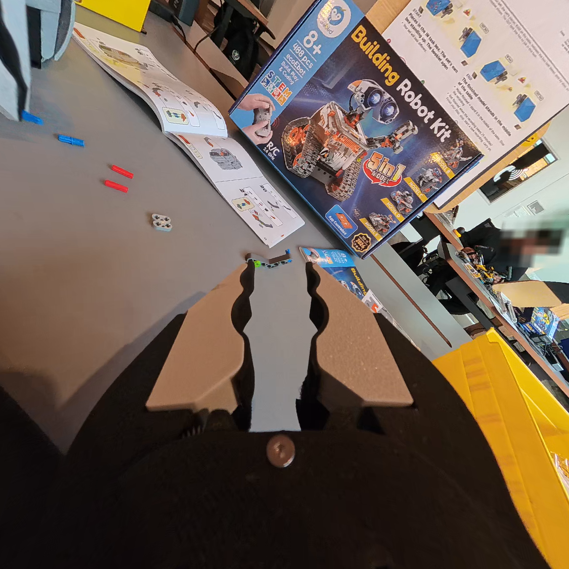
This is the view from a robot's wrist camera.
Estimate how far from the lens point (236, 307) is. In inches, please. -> About 3.9 in from the camera.
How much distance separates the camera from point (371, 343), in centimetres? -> 8.1 cm.
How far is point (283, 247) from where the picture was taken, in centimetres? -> 31.5 cm, roughly.
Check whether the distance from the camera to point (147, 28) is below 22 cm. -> no
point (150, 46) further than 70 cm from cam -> no
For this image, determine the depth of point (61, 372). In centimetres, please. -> 12.3 cm, roughly.
